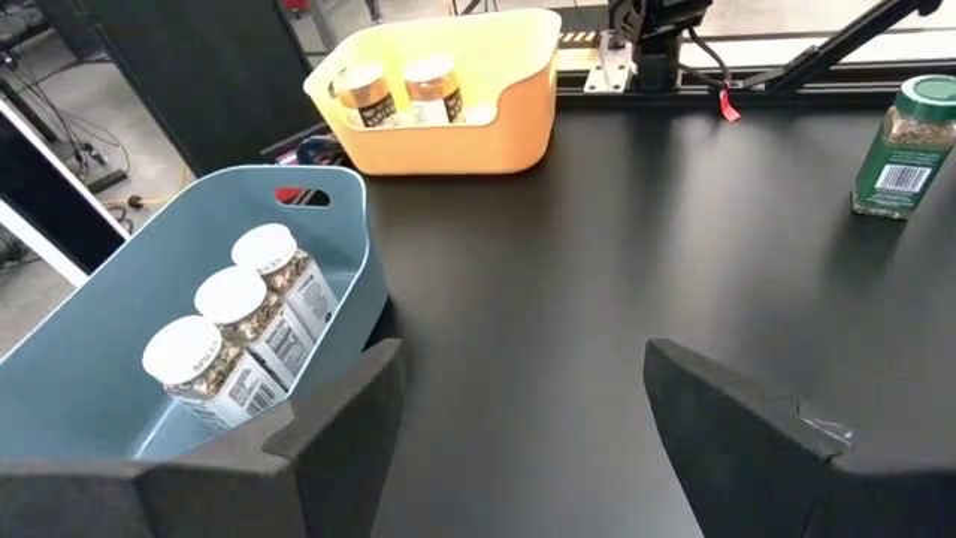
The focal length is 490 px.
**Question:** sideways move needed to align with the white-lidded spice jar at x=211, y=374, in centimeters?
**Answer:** My estimate is 18.9 cm left.

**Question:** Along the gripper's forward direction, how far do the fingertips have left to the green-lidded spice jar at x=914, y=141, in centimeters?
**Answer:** About 28.3 cm, forward only.

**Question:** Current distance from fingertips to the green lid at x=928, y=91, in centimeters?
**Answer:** The fingertips are 42.9 cm from the green lid at x=928, y=91.

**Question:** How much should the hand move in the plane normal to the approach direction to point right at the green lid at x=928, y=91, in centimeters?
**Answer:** In the gripper's frame, pointing the fingers straight at the green lid at x=928, y=91 calls for a shift of 31.8 cm right and 6.1 cm up.

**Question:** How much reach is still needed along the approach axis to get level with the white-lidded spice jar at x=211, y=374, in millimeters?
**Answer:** It's 177 mm.

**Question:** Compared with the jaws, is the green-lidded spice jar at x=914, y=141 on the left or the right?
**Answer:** I'm going with right.

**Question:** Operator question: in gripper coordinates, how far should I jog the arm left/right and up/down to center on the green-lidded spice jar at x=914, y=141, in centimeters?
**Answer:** Aligning the claw with the green-lidded spice jar at x=914, y=141 in the tool frame takes 31.9 cm right and 2.6 cm up.

